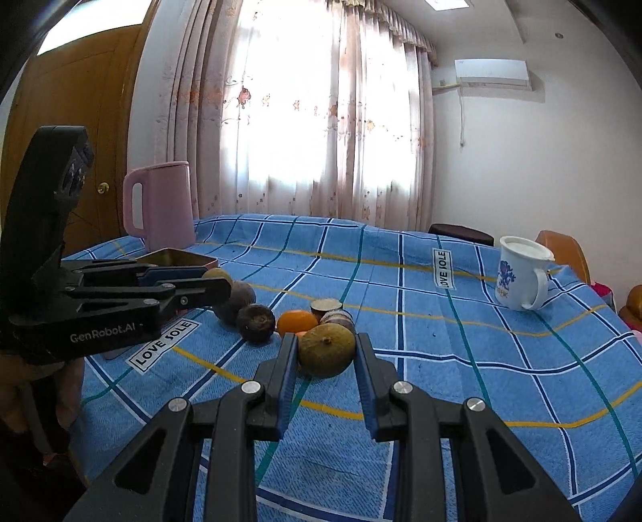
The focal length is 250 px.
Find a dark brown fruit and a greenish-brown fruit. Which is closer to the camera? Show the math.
Dark brown fruit: at (255, 321), depth ≈ 22.7 cm
Greenish-brown fruit: at (326, 350), depth ≈ 10.2 cm
Comparison: 10.2 < 22.7
Closer: greenish-brown fruit
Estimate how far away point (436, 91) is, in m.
1.90
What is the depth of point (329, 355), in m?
0.10
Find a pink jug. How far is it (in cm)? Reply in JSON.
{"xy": [168, 223], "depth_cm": 48.6}
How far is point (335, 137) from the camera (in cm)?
135.4
